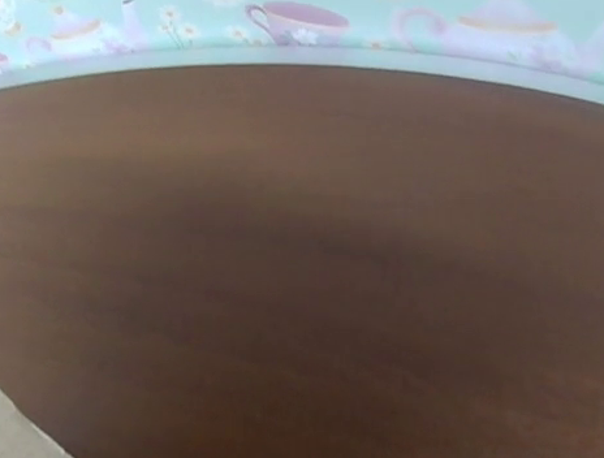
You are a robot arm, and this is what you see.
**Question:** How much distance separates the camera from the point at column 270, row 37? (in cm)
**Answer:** 37.2 centimeters

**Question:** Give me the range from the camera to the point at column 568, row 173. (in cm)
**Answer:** 26.2 centimeters

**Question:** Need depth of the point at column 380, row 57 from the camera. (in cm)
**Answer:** 34.3 centimeters

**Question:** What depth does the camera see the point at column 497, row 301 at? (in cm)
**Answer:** 24.0 centimeters

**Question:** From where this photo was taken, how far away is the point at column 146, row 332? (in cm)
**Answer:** 27.2 centimeters

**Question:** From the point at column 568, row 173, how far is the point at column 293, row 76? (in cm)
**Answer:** 17.0 centimeters

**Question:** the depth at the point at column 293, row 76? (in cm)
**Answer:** 32.9 centimeters

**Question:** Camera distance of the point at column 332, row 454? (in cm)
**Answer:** 22.4 centimeters

